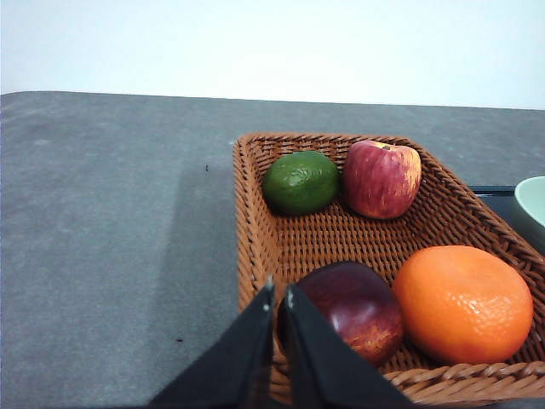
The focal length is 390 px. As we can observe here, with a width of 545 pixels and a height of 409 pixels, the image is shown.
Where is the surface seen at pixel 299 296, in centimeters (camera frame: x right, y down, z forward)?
(0.5, 2.8, 11.5)

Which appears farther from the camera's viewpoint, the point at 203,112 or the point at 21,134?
the point at 203,112

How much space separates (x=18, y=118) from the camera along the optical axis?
56.0 centimetres

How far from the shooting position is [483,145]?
60.3 centimetres

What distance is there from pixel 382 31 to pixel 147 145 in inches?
17.89

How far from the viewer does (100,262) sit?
313 mm

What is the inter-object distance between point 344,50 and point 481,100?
1.000 ft

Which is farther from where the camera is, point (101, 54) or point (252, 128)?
point (101, 54)

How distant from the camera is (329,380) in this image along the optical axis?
0.245 ft

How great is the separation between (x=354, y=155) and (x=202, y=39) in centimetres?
43.1

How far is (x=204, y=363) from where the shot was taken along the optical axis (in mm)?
81

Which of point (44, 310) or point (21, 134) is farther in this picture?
point (21, 134)

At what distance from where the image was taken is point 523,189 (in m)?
0.353

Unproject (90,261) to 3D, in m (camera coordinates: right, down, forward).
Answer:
(-0.156, 0.046, 0.314)

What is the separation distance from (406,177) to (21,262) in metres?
0.323

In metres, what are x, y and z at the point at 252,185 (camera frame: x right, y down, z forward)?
(-0.025, -0.015, 0.315)

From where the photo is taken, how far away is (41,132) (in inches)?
20.58

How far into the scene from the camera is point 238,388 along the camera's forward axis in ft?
0.238

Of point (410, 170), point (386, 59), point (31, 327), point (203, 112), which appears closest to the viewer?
point (31, 327)

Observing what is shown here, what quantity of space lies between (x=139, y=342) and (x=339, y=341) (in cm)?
20.2

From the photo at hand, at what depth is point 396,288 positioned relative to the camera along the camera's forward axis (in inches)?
9.55

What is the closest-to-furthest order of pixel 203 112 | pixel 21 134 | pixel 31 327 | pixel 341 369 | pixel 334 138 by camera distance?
1. pixel 341 369
2. pixel 31 327
3. pixel 334 138
4. pixel 21 134
5. pixel 203 112

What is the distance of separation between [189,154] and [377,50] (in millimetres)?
415
